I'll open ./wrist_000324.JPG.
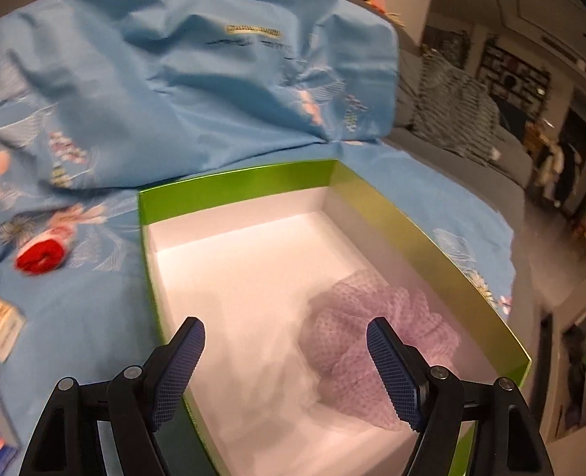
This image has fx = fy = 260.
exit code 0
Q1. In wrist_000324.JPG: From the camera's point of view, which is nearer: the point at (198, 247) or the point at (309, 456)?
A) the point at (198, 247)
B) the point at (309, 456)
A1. B

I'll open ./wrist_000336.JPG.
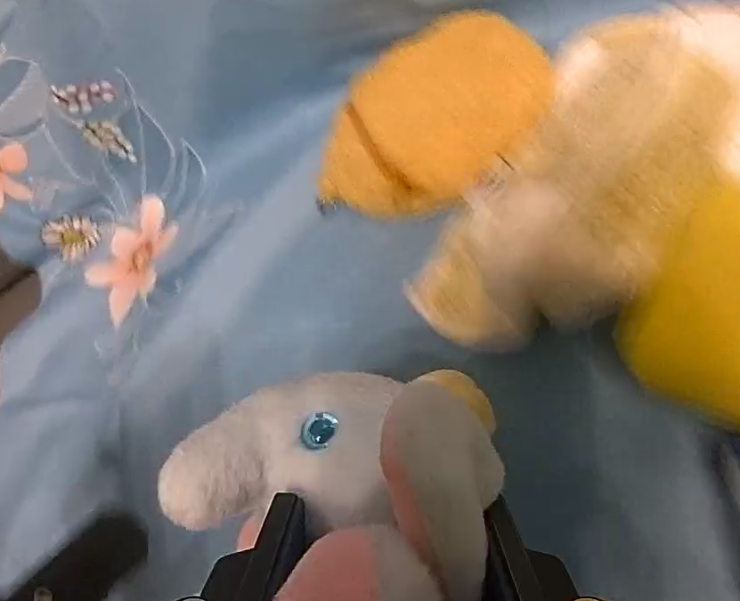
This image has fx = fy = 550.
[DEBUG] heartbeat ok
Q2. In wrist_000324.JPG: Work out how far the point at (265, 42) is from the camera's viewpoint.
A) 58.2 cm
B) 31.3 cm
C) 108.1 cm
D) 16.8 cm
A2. B

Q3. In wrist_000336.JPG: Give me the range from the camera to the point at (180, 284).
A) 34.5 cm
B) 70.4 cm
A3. A

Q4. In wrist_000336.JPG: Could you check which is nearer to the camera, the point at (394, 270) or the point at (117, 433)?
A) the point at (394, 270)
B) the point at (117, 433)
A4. A

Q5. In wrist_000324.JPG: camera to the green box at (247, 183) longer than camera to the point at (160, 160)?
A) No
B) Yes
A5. A

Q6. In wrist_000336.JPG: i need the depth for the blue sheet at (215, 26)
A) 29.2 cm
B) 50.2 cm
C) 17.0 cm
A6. A

